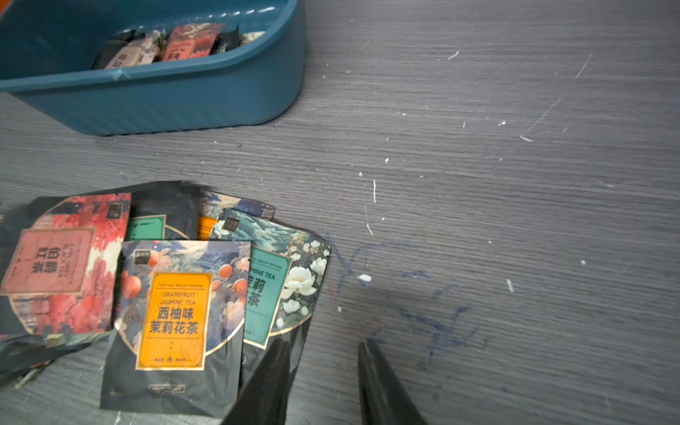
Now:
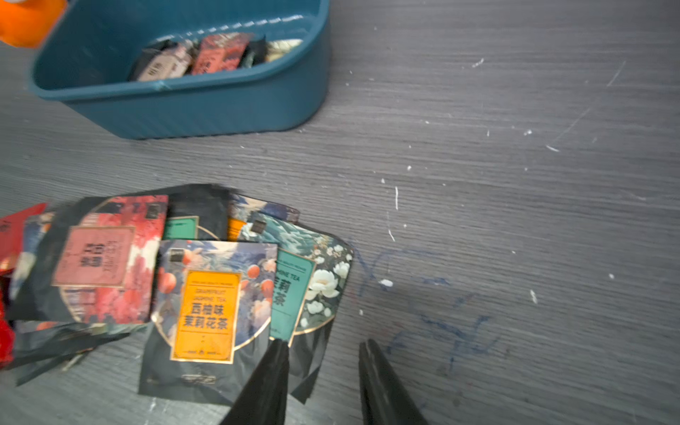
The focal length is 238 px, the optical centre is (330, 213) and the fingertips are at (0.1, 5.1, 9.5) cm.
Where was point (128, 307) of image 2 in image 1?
[87, 315]
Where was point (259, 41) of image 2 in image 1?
[231, 32]
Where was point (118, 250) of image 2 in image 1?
[75, 253]
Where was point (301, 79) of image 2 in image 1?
[273, 68]
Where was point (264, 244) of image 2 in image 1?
[237, 242]
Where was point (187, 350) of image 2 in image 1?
[154, 358]
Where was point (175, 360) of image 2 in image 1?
[141, 370]
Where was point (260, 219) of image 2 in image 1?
[232, 216]
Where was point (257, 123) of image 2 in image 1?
[230, 116]
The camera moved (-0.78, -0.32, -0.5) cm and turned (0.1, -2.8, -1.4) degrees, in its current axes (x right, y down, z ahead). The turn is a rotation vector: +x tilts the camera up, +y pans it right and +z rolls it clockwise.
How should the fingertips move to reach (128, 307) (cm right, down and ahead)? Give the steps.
In image 1: (87, 315)
Lens distortion: small
Corrected for the turn = (87, 315) rotated by (-0.1, 2.8, 1.4) degrees = (107, 305)
Parallax in x = 107 - 128 = -21 px
Pixels from centre = 107 - 330 = -223 px
Depth = (focal length * move right - pixels from centre * move ahead) / parallax = (238 * (-0.78) - (-223) * (-0.5)) / (-21) = (-185.64 - 111.5) / (-21) = -297.14 / (-21) = 14.1 cm
Right of the camera ≈ -11.9 cm
Down from the camera ≈ 5.2 cm
Offset = (right, down, depth) - fingertips = (-11.9, 5.2, 14.1) - (0.1, 5.1, 9.5) = (-12.0, 0.1, 4.6) cm
Would closing now pinch that exact spot? no
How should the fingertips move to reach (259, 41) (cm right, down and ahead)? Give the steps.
In image 1: (231, 32)
Lens distortion: small
Corrected for the turn = (231, 32) rotated by (-0.1, 2.8, 1.4) degrees = (249, 34)
Parallax in x = 249 - 259 = -10 px
Pixels from centre = 249 - 330 = -81 px
Depth = (focal length * move right - pixels from centre * move ahead) / parallax = (238 * (-0.78) - (-81) * (-0.5)) / (-10) = (-185.64 - 40.5) / (-10) = -226.14 / (-10) = 22.6 cm
Right of the camera ≈ -6.8 cm
Down from the camera ≈ -15.3 cm
Offset = (right, down, depth) - fingertips = (-6.8, -15.3, 22.6) - (0.1, 5.1, 9.5) = (-6.9, -20.4, 13.1) cm
Would closing now pinch that exact spot? no
